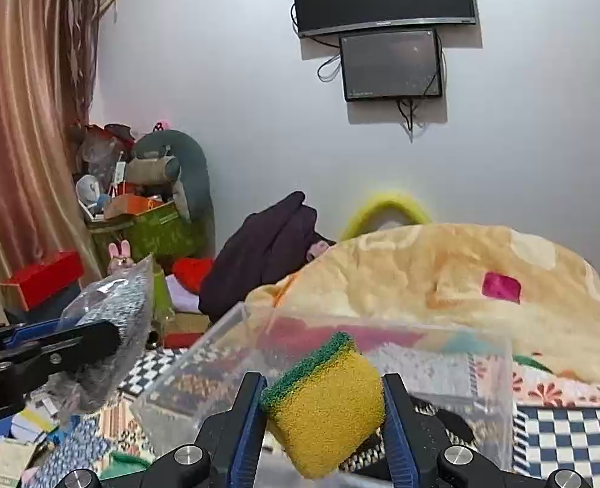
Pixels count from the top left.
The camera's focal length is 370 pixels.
<question>checking depth order, the point at (70,279) or the point at (337,14) nearer the camera?</question>
<answer>point at (70,279)</answer>
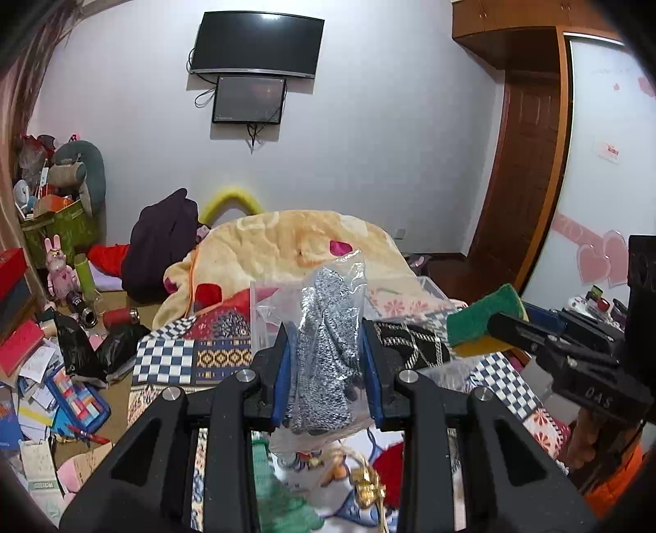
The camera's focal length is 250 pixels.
<question>checking depth order, the point at (440,168) or the point at (244,254) nearer the camera?</question>
<answer>point at (244,254)</answer>
